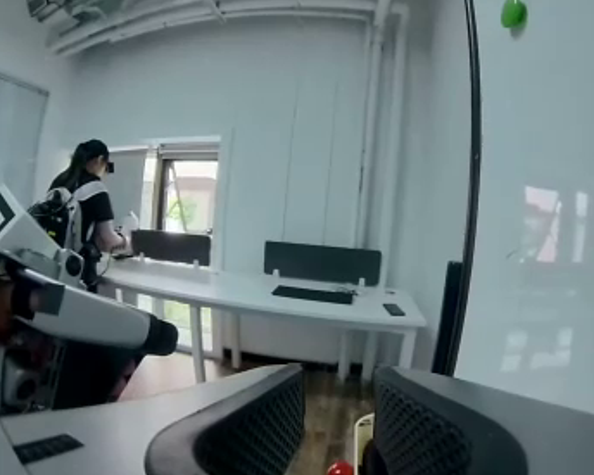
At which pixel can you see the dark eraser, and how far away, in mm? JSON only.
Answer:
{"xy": [372, 472], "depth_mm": 182}

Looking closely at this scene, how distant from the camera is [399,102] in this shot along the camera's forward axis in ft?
5.412

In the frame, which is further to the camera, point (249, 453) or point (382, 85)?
point (382, 85)

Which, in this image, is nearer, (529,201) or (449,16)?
(529,201)

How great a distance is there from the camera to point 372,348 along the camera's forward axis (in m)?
1.750

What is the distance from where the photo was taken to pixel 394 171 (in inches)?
66.17

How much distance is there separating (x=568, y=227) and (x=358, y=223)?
170.3 cm

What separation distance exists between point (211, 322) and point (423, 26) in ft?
9.638

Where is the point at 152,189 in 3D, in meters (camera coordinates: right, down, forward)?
(-1.360, -0.445, 2.343)

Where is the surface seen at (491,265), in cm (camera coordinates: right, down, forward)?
(16.4, 2.4, 18.3)

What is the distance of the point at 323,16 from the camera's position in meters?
1.683

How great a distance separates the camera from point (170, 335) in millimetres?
184

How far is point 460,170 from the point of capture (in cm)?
107.0

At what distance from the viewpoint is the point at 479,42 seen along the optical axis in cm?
19.7

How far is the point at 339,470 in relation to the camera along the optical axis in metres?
0.211

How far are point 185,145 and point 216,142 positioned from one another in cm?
36.7

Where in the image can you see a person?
(82, 190)

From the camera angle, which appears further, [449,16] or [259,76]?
[259,76]

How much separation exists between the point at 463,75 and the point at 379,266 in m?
1.244
